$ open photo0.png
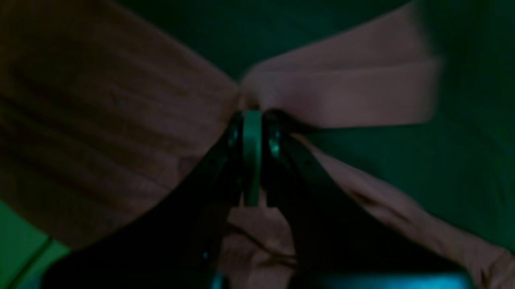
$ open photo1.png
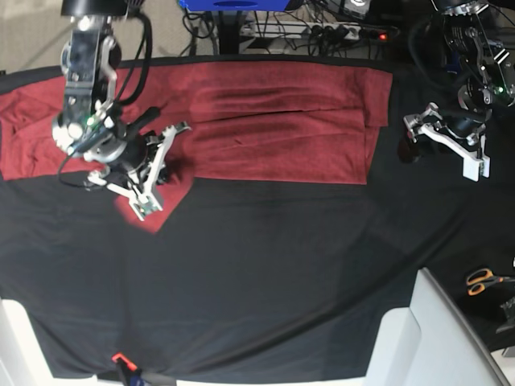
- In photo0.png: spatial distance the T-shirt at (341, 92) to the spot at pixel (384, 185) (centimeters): 9.2
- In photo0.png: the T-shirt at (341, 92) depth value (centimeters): 18.4
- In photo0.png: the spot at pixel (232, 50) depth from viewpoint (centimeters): 18.5
